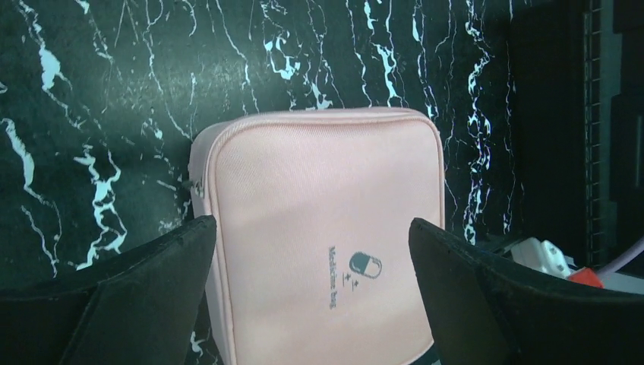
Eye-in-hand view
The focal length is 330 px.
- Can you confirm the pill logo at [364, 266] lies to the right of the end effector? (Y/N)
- Y
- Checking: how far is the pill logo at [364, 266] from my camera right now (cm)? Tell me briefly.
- Approximately 27.6 cm.
